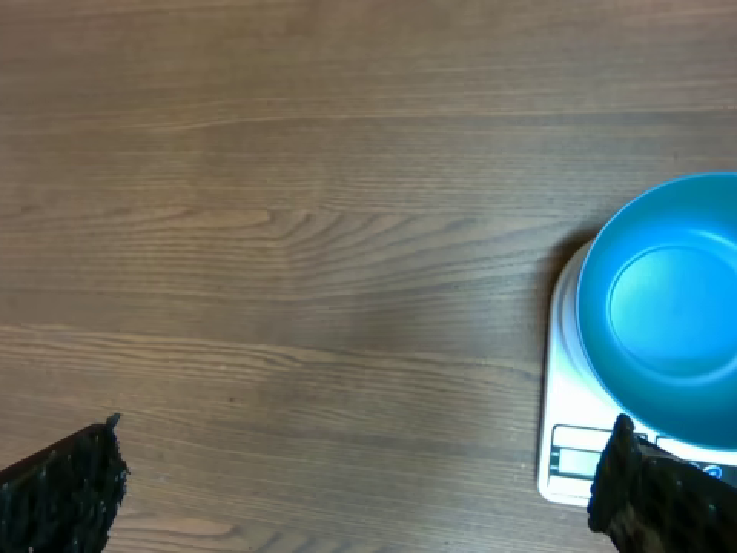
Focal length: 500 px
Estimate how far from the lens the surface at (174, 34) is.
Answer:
approx. 50.3 cm
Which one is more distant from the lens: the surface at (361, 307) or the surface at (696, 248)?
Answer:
the surface at (361, 307)
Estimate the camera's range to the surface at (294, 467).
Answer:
approx. 43.9 cm
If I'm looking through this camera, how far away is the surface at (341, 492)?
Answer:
approx. 42.9 cm
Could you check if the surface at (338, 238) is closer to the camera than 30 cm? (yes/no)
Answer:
no
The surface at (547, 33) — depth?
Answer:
approx. 43.5 cm
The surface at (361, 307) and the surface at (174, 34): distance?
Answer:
approx. 33.9 cm
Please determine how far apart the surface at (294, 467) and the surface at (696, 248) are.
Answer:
approx. 36.6 cm
